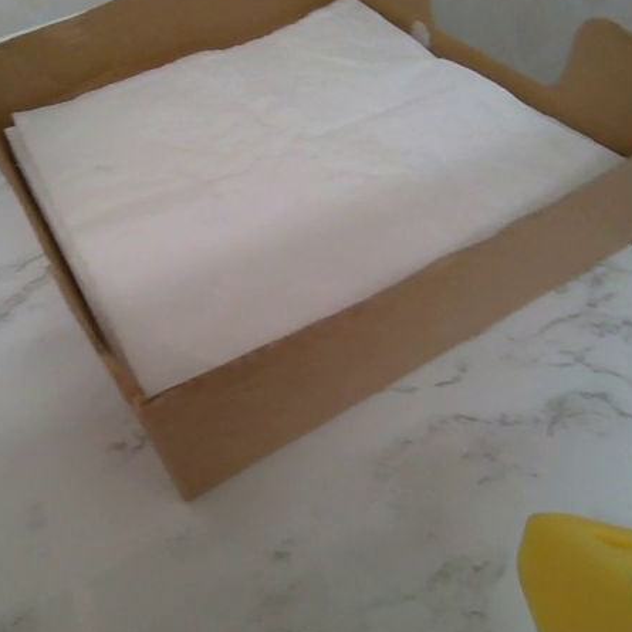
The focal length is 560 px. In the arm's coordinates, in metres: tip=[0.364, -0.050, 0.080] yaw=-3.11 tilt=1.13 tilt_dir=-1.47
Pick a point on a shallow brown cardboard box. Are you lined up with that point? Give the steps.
Shallow brown cardboard box: pixel (625, 93)
Spot straight below the gripper: (279, 628)
Offset right in the picture ≈ 0.134 m
Offset up in the picture ≈ 0.163 m
Picture right, in the arm's axes = (cos(yaw), sin(yaw)) = (cos(-3.11), sin(-3.11)) = (-1.000, -0.032)
Picture up, in the arm's axes = (-sin(yaw), cos(yaw)) = (0.032, -1.000)
Move = offset right * picture right + offset up * picture up = 0.134 * (-1.000, -0.032) + 0.163 * (0.032, -1.000) = (-0.129, -0.167) m
Goal = tip + move = (0.364, -0.050) + (-0.129, -0.167) = (0.235, -0.217) m
Length of the move = sqrt((-0.129)^2 + (-0.167)^2) = 0.211 m
Lined up (within 0.02 m)? 0.211 >= 0.02, so no
